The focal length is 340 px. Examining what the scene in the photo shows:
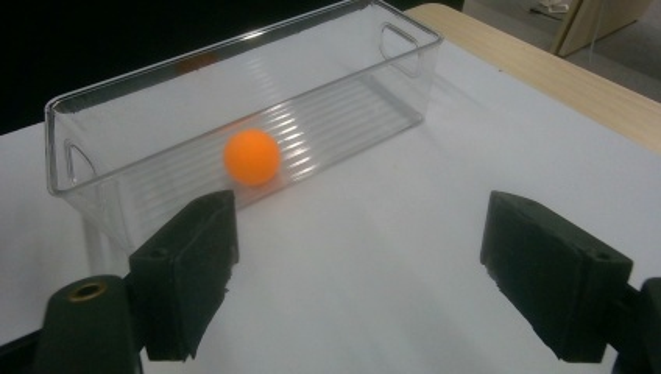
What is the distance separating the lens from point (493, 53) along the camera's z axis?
0.386 m

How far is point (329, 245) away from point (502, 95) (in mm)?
215

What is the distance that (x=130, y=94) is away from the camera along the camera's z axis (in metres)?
0.242

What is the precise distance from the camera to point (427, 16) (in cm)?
45.3

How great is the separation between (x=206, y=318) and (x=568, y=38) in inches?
73.96

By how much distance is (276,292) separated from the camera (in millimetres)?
206

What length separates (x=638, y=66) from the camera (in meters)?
1.466

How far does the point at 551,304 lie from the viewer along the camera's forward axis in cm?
7.3

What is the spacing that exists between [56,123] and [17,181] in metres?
0.115

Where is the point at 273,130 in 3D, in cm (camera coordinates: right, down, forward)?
(-3.5, -3.6, 21.3)

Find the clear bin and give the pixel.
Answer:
[406, 47]

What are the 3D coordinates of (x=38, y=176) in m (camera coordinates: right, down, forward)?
(-0.244, -0.008, 0.281)

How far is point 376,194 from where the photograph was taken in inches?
9.70

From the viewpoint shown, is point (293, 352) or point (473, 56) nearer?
point (293, 352)

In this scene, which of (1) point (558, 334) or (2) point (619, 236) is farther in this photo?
(2) point (619, 236)

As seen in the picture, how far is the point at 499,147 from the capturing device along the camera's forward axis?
26.7 cm

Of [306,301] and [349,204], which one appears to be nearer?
[306,301]

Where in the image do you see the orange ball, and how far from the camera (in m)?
(253,158), 0.223 m

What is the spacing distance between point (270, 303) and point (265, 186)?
0.279ft
